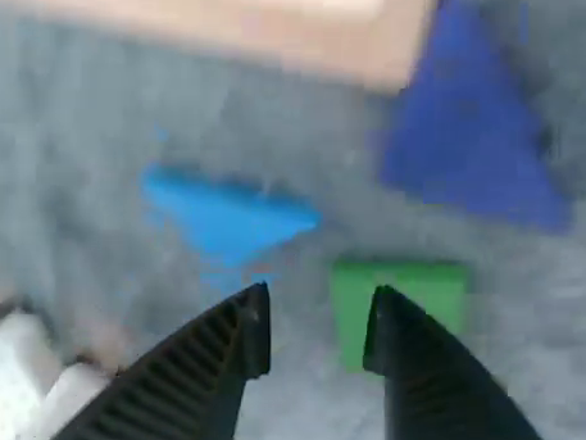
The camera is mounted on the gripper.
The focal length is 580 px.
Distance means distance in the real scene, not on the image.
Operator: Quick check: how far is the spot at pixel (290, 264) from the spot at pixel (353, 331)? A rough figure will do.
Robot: 3 centimeters
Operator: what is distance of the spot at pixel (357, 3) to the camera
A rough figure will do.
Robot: 12 centimeters
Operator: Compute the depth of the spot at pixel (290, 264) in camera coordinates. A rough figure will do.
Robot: 17 centimeters
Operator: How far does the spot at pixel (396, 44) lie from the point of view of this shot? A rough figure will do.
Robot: 12 centimeters
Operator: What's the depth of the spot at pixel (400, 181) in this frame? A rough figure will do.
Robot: 14 centimeters
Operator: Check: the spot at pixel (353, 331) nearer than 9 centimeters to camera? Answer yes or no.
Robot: No
